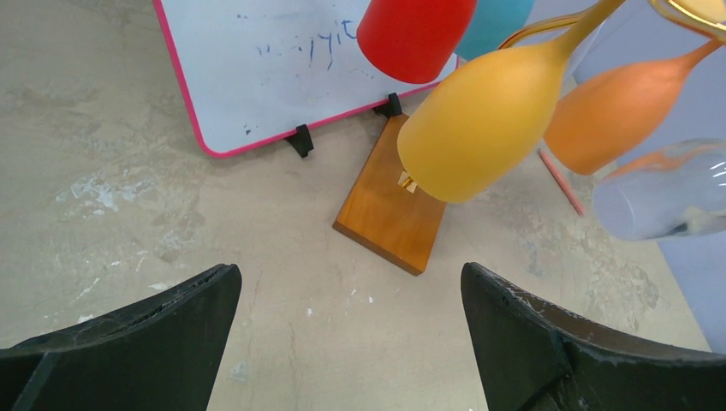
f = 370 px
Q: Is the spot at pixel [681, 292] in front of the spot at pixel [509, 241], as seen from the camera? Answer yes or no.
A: no
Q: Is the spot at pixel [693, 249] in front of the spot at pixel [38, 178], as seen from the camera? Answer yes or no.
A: no
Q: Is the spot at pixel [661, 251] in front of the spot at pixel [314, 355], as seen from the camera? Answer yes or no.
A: no
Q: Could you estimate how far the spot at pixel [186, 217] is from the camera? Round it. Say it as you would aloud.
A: thirty-seven centimetres
